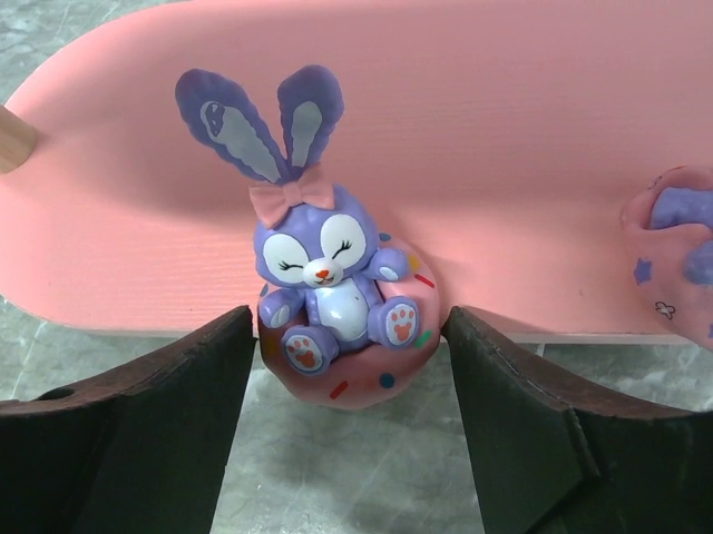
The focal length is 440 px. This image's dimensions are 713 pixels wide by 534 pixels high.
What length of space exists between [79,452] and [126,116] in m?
0.193

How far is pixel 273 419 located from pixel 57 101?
7.59 inches

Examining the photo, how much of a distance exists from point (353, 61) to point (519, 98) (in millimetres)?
76

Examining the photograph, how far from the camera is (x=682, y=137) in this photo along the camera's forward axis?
0.539ft

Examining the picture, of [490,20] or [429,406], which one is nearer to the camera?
[429,406]

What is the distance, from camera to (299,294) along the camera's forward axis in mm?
129

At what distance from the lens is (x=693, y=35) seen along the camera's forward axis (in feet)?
0.589

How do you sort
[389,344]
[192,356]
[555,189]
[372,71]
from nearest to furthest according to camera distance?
[192,356], [389,344], [555,189], [372,71]

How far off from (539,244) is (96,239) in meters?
0.183

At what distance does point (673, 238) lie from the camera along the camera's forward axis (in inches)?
5.01

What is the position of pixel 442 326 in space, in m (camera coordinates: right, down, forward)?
(0.028, 0.022, 0.156)

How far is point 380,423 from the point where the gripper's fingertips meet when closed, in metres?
0.052

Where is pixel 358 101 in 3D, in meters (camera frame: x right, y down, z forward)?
(-0.003, -0.072, 0.193)

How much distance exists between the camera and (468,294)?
15.6 centimetres

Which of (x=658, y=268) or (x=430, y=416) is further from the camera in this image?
(x=430, y=416)

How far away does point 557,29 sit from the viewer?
0.626 feet

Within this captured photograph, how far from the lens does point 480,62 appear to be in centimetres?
19.0

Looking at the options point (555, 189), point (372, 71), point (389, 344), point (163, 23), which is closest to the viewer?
point (389, 344)

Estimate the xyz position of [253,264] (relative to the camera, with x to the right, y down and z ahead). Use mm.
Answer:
(-44, 0, 173)

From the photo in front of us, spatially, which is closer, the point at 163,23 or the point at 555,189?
the point at 555,189

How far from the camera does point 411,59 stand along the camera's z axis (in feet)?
0.645

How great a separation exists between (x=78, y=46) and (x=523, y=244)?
247mm

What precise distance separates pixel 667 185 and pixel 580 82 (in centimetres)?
6.5

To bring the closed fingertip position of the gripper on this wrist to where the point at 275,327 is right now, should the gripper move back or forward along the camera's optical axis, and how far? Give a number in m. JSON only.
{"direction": "back", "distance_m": 0.022}

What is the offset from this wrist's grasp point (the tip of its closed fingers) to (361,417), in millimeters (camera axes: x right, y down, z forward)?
(4, 43, 26)

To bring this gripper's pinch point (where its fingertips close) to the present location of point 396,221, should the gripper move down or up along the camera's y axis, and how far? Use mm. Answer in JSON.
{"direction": "up", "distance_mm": 35}

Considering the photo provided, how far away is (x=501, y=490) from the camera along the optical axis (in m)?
0.090
